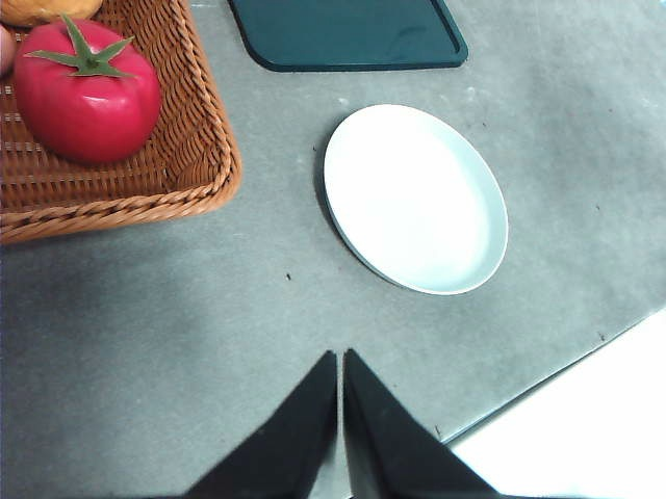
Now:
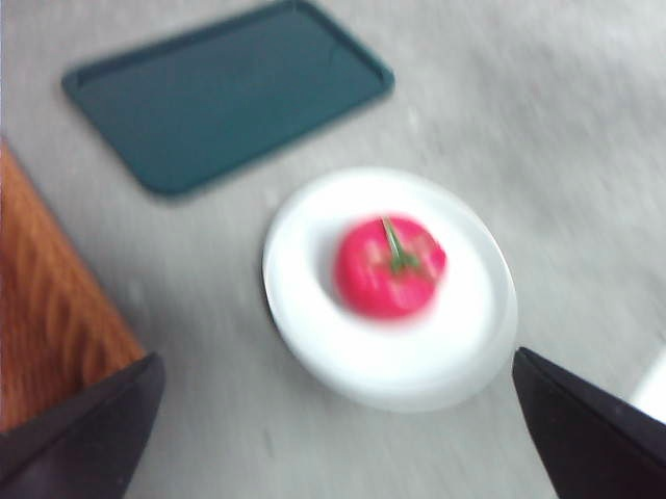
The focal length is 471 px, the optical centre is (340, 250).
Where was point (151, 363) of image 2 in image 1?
on the gripper
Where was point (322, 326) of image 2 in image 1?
[354, 211]
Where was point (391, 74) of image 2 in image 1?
[466, 48]
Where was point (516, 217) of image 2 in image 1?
[523, 200]
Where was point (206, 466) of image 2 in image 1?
[240, 268]
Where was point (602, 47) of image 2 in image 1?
[632, 106]
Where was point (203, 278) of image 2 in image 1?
[274, 136]
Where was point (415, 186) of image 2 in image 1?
[458, 140]
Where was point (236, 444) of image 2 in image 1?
[266, 263]
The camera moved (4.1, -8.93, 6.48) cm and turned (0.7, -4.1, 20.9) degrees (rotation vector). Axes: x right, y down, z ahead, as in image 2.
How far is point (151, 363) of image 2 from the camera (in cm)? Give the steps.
In image 1: it moves with the camera, so can't triangulate
Estimated depth: about 11.6 cm
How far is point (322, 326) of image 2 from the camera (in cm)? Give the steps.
In image 1: (354, 211)
Lens distortion: small
Without the rotation = (354, 211) rotated by (-0.7, 4.1, -20.9) degrees = (373, 208)
Disparity in y = 208 - 326 = -118 px
Pixels from centre = 208 - 250 = -42 px
Depth = (focal length * move down - pixels from centre * move ahead) / disparity = (471 * (-8.93) - (-42) * 6.48) / (-118) = (-4206.03 - (-272.16)) / (-118) = -3933.87 / (-118) = 33.3 cm
